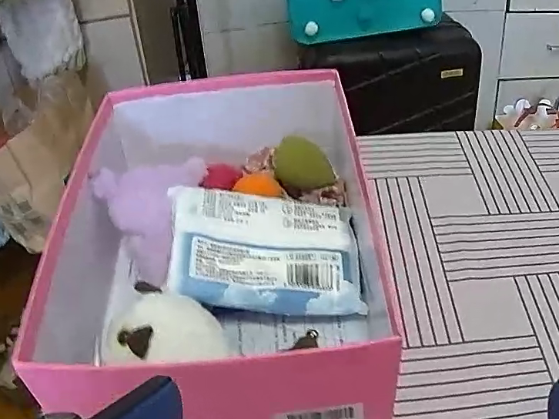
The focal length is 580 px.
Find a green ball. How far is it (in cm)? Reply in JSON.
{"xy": [302, 168], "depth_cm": 46.3}
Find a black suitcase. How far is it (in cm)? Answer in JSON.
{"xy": [409, 81], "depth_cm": 107.5}
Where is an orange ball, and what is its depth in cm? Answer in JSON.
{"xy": [263, 185], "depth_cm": 45.0}
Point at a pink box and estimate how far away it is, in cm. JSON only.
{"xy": [238, 400], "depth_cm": 28.5}
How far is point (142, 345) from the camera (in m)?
0.315
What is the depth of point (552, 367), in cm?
38.5
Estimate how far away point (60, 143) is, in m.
1.081
